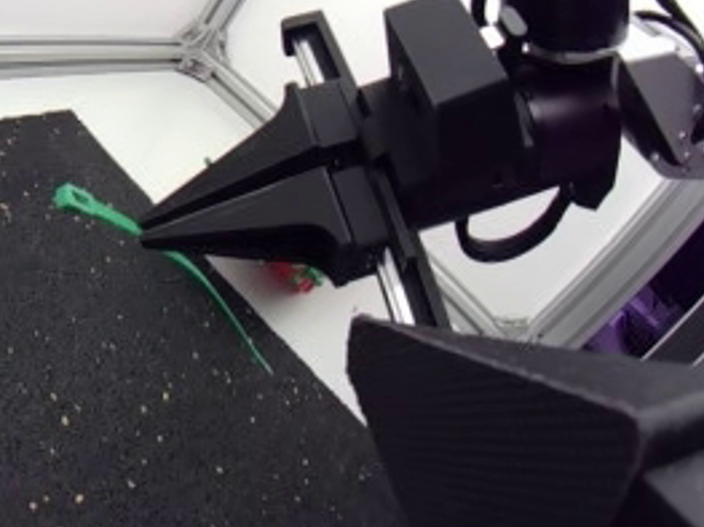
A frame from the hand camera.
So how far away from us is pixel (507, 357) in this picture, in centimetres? 7.4 cm.
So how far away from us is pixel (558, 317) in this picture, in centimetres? 84.7 cm.
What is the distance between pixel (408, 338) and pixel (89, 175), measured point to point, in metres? 0.549 m.
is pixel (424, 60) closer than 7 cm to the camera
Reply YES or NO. NO.
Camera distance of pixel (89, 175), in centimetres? 56.2 cm.
